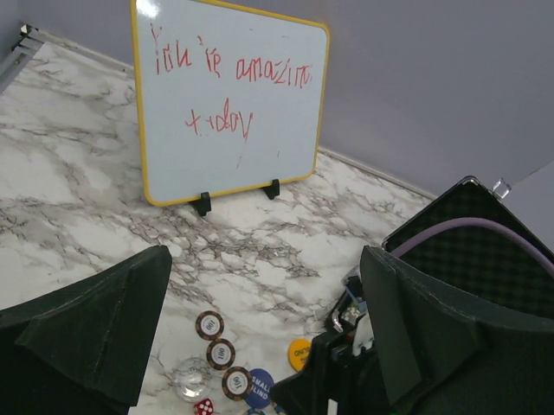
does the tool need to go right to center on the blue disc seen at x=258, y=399 No
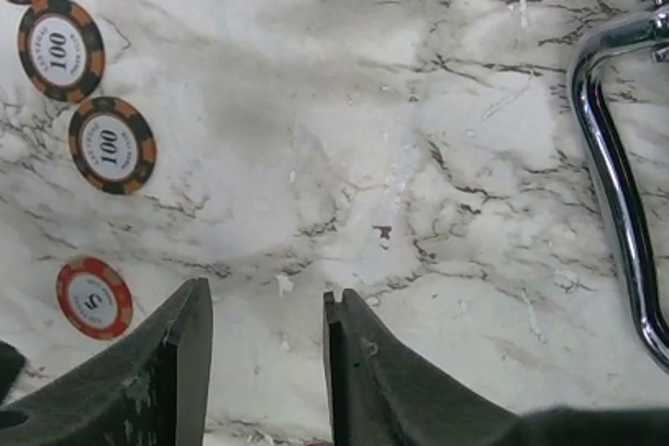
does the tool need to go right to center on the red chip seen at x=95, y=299 No
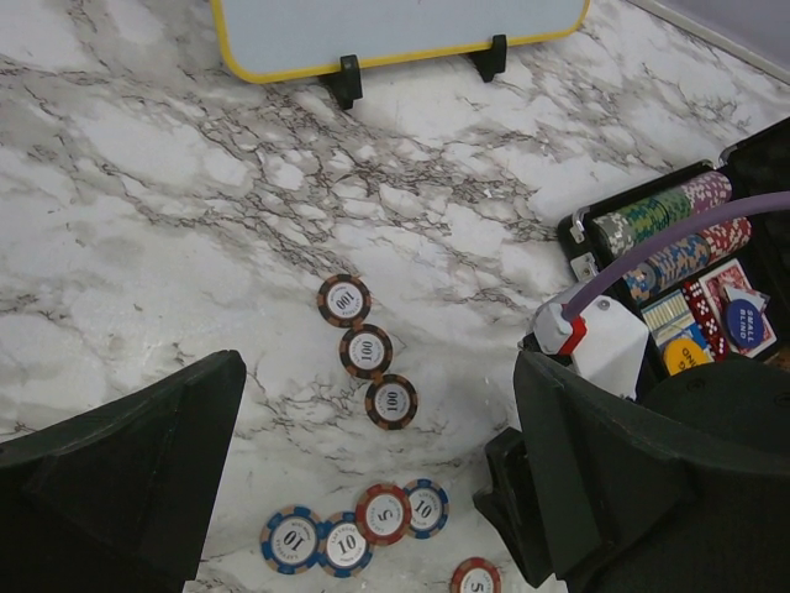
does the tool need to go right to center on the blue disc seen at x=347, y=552 No
